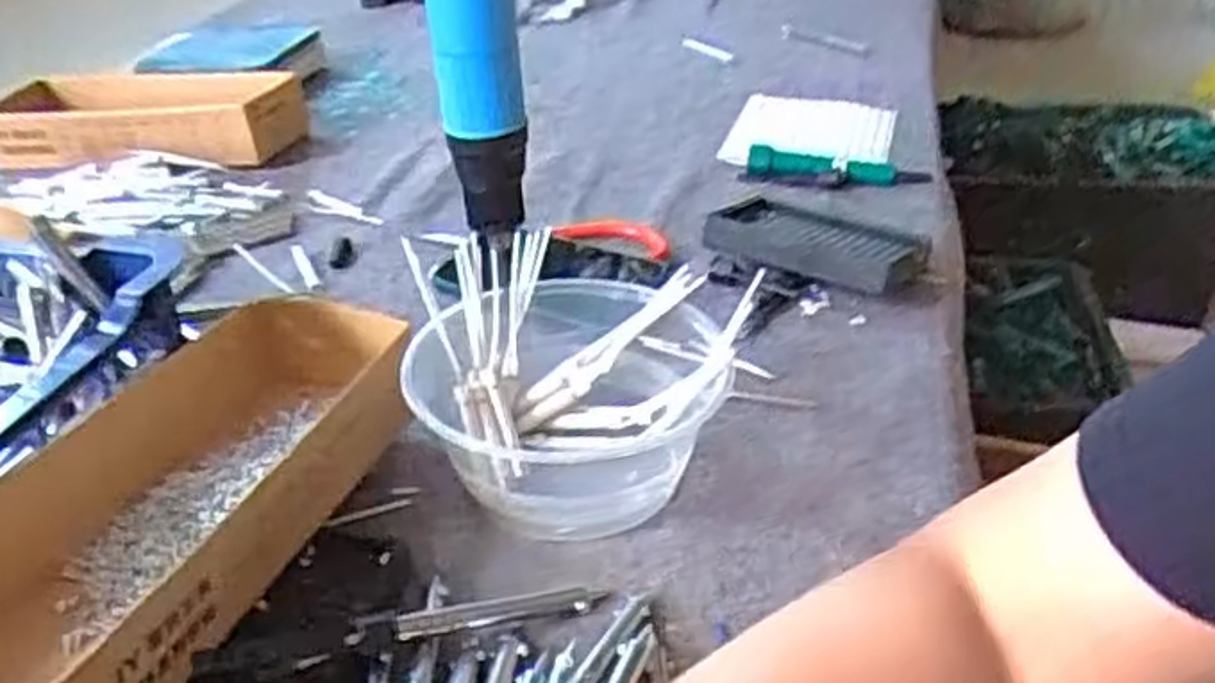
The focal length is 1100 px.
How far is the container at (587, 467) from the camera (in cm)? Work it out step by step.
Endpoints: (399, 381), (731, 381)
Physical size ≈ 18.2 cm
Size in the image = 731 - 399 = 332 px
Depth = focal length * physical size / size in the image = 1100 * 18.2 / 332 = 60.3 cm
